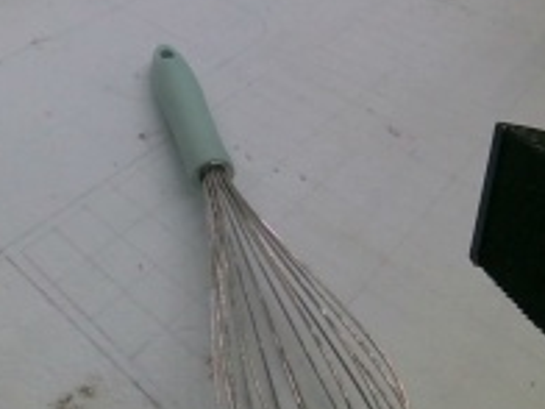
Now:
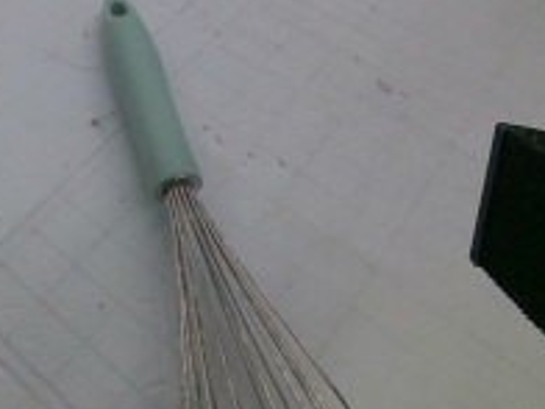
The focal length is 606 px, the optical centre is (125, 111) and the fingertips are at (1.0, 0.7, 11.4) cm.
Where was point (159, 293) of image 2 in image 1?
[192, 262]
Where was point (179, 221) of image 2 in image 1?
[214, 198]
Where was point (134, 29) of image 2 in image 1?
[180, 67]
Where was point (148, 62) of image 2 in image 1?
[192, 89]
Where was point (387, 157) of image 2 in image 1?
[397, 181]
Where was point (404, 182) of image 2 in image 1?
[411, 200]
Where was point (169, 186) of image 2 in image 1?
[206, 171]
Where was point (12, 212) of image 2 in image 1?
[66, 193]
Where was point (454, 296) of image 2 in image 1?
[457, 287]
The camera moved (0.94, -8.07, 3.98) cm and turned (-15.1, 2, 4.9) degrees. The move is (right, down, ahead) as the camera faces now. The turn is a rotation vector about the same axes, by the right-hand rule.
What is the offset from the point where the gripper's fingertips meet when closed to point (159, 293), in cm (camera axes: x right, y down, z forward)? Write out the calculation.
Match in image 1: (192, 262)
Lens distortion: small
Without the rotation = (192, 262) rotated by (15.1, -2, -4.9) degrees = (174, 94)
Parallax in y = 94 − 293 = -199 px
Pixels from centre = 94 − 111 = -17 px
Depth = (focal length × move down − pixels from centre × move ahead) ÷ parallax = (606 × (-8.07) − (-17) × 3.98) ÷ (-199) = (-4890.42 − (-67.66)) ÷ (-199) = -4822.76 ÷ (-199) = 24.2 cm
Right of the camera = (x − centre x) × depth ÷ focal length = (159 − 125) × 24.2 ÷ 606 = 1.4 cm
Down from the camera = (y − centre y) × depth ÷ focal length = (293 − 111) × 24.2 ÷ 606 = 7.3 cm
Offset = (right, down, depth) − fingertips = (1.4, 7.3, 24.2) − (1.0, 0.7, 11.4) = (0.4, 6.6, 12.8) cm
Is that point where the fingertips would close? no
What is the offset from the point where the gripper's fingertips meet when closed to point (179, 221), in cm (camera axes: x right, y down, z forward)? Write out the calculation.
Match in image 1: (214, 198)
Lens distortion: small
Without the rotation = (214, 198) rotated by (15.1, -2, -4.9) degrees = (193, 30)
Parallax in y = 30 − 221 = -191 px
Pixels from centre = 30 − 111 = -81 px
Depth = (focal length × move down − pixels from centre × move ahead) ÷ parallax = (606 × (-8.07) − (-81) × 3.98) ÷ (-191) = (-4890.42 − (-322.38)) ÷ (-191) = -4568.04 ÷ (-191) = 23.9 cm
Right of the camera = (x − centre x) × depth ÷ focal length = (179 − 125) × 23.9 ÷ 606 = 2.1 cm
Down from the camera = (y − centre y) × depth ÷ focal length = (221 − 111) × 23.9 ÷ 606 = 4.3 cm
Offset = (right, down, depth) − fingertips = (2.1, 4.3, 23.9) − (1.0, 0.7, 11.4) = (1.1, 3.6, 12.5) cm
Is that point where the fingertips would close? no
